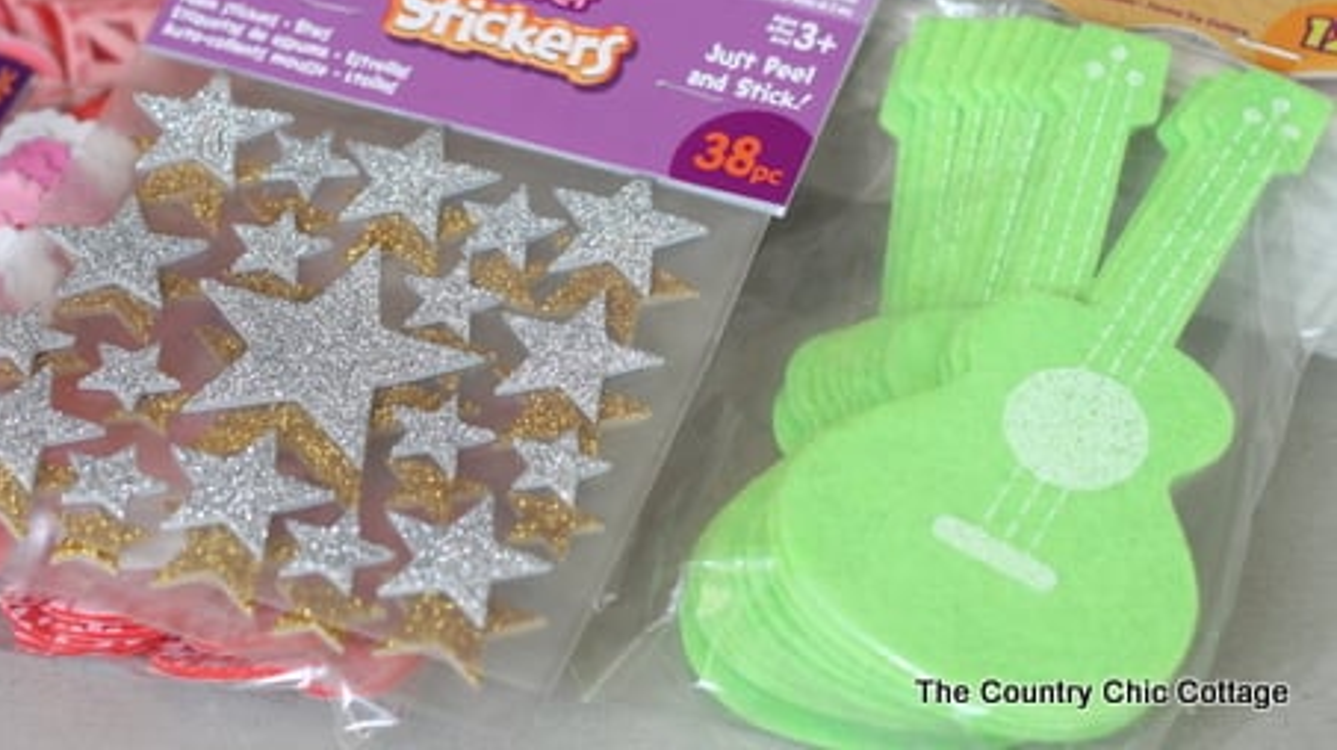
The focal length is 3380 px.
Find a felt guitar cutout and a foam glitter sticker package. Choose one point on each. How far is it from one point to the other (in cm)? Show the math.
Felt guitar cutout: pixel (1004, 211), depth ≈ 66.9 cm
Foam glitter sticker package: pixel (394, 273), depth ≈ 67.3 cm
Offset in the image plane ≈ 12.2 cm
Depth offset = 67.3 − 66.9 = 0.4 cm
Total distance = √(offset in the image plane² + depth offset²) = √(12.2² + 0.4²) = 12.2 cm
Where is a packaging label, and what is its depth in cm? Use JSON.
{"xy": [520, 16], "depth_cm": 70.8}
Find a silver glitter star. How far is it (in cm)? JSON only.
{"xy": [320, 355], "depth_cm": 65.2}
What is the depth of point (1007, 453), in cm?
62.1
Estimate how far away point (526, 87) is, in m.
0.696
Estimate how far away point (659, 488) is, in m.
0.648
